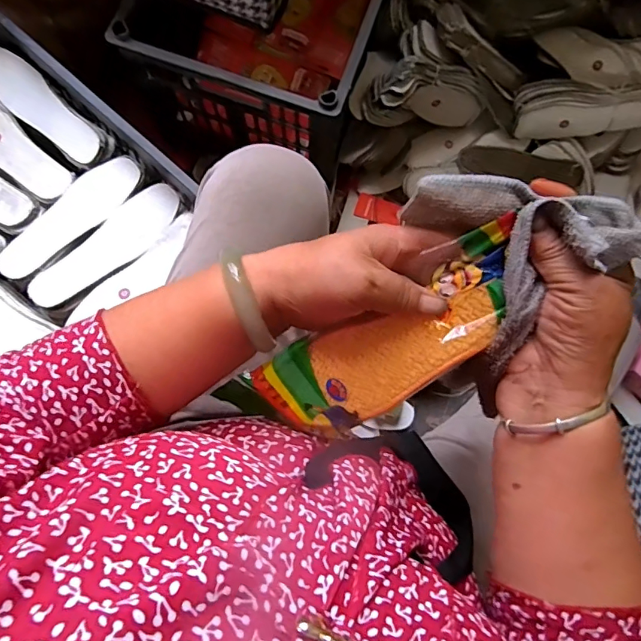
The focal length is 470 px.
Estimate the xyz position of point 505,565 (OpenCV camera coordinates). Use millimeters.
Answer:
(117, 155, 293)

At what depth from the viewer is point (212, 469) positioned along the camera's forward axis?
25.0cm

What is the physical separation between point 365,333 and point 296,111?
0.497 metres

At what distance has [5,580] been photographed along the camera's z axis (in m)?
0.170

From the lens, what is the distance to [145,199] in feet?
2.195

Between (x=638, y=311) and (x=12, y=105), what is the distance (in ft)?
3.289

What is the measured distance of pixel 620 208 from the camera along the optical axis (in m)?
0.263

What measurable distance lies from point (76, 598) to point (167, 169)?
0.570 meters

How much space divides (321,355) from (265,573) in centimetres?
14.6

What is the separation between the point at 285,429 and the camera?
34.3 cm

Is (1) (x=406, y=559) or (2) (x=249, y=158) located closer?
(1) (x=406, y=559)

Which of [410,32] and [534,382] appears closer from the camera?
[534,382]

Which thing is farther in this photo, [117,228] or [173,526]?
[117,228]

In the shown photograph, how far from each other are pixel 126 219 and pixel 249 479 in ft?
1.693

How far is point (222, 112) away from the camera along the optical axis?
2.528 ft

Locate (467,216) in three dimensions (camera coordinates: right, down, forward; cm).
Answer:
(8.5, -6.0, 27.3)

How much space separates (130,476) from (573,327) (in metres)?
0.247

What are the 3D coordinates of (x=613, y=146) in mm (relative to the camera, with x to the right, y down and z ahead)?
(555, -330, 889)

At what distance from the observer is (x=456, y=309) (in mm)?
294

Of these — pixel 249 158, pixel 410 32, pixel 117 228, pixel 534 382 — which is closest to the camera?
pixel 534 382

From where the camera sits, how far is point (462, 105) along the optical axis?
2.779 feet

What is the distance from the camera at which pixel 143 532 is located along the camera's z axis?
20.5 centimetres

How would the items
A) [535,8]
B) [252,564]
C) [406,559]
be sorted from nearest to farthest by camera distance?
[252,564], [406,559], [535,8]
